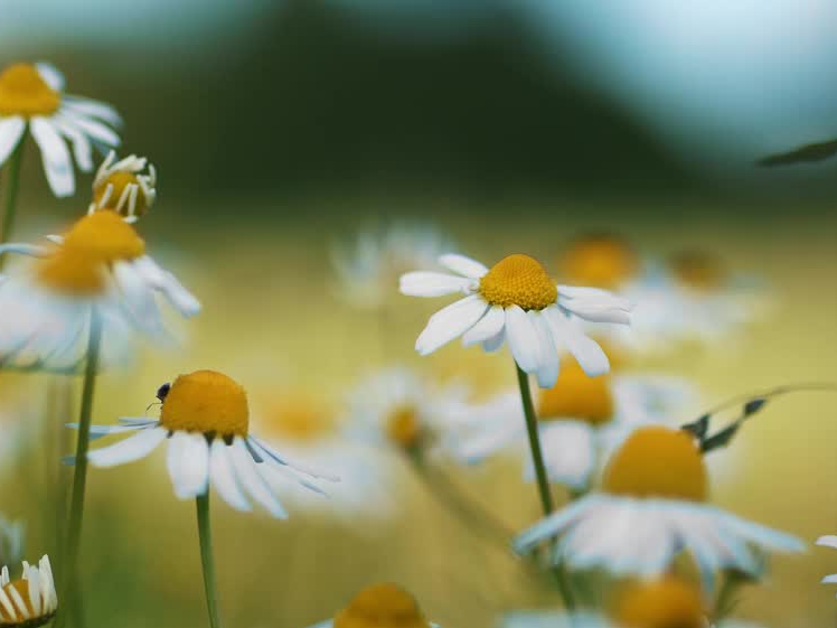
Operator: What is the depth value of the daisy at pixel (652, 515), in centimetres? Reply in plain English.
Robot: The camera is separated from the daisy at pixel (652, 515) by 15.9 cm.
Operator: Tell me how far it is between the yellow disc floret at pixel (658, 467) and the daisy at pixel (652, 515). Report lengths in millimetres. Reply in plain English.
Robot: Taking depth into account, the yellow disc floret at pixel (658, 467) and the daisy at pixel (652, 515) are 4 mm apart.
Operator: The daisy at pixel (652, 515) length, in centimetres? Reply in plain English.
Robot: At full length, the daisy at pixel (652, 515) measures close to 2.4 cm.
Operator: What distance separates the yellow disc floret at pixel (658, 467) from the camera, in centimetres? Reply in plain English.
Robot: The yellow disc floret at pixel (658, 467) appears at a camera distance of 16.0 cm.
